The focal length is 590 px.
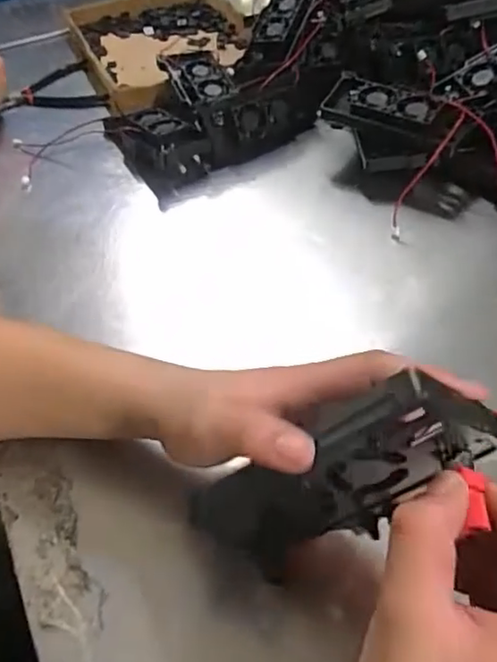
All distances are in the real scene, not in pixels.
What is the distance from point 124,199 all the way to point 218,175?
0.348 ft

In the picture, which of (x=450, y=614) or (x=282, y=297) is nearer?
(x=450, y=614)

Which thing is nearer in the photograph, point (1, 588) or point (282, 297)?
point (282, 297)

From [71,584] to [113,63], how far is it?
0.690 metres

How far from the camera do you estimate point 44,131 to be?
694 millimetres

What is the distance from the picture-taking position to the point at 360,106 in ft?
1.926

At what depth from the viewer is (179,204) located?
602mm

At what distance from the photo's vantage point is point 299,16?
26.58 inches

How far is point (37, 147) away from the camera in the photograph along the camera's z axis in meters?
0.670

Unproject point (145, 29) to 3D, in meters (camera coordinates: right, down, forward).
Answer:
(-0.163, -0.479, 0.883)

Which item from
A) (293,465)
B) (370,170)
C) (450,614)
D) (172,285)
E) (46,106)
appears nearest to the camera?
(450,614)

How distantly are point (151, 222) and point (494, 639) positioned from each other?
0.457 metres

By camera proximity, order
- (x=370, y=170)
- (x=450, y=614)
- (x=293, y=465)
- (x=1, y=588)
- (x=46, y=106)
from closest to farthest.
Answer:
1. (x=450, y=614)
2. (x=293, y=465)
3. (x=370, y=170)
4. (x=46, y=106)
5. (x=1, y=588)

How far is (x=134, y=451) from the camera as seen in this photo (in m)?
0.431

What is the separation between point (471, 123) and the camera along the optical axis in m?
0.548

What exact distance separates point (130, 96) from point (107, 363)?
480mm

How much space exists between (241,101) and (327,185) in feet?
0.442

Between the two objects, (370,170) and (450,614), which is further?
(370,170)

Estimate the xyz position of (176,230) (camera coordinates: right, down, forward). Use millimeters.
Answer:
(-72, -101, 582)

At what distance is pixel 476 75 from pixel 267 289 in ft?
1.020

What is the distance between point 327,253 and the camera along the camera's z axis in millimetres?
557

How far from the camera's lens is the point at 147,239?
0.571 m

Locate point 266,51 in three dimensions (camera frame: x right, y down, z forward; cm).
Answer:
(2.2, -33.2, 67.3)
